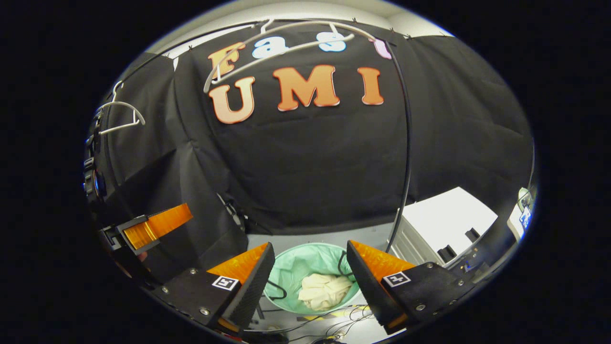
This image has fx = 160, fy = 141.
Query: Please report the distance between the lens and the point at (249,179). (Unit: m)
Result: 1.023 metres
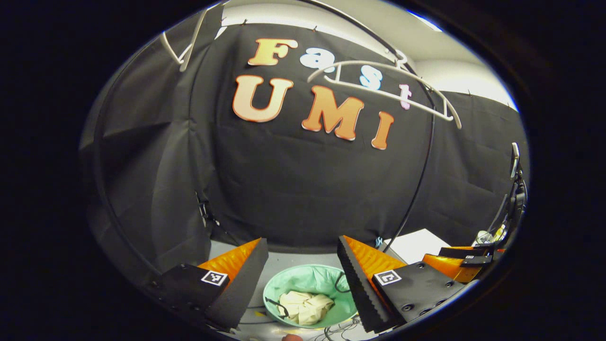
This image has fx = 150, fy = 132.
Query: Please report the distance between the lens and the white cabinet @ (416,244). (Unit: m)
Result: 0.612 metres
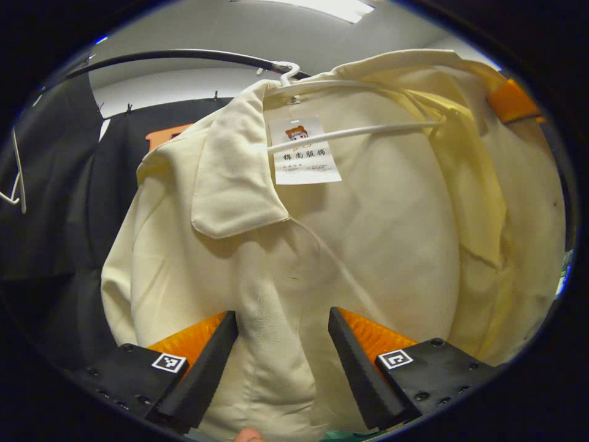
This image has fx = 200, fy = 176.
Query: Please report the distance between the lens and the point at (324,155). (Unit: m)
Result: 0.159 metres
